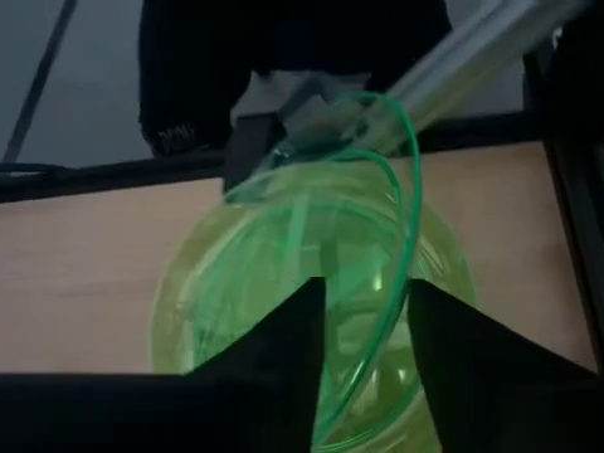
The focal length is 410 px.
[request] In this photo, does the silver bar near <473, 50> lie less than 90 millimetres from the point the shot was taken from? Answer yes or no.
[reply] no
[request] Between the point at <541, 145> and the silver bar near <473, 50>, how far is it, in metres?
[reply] Somewhere around 0.087 metres.
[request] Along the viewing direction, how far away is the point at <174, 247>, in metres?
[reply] I'd say 0.254 metres.
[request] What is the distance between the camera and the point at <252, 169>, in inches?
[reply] Depth: 9.9 inches.
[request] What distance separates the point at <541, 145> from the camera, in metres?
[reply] Around 0.207 metres.
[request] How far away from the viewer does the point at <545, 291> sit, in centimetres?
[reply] Approximately 17.8 centimetres.
